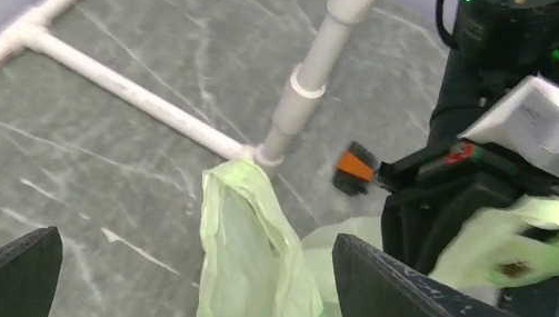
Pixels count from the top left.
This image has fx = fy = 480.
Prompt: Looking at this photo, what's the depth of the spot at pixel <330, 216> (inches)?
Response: 23.4in

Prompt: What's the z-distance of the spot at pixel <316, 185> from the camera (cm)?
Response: 61.4cm

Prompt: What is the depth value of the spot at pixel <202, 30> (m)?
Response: 0.707m

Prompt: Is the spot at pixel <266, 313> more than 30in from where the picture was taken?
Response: Nope

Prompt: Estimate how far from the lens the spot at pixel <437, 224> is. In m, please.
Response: 0.291m

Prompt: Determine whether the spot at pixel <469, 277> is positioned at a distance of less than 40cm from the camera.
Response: Yep

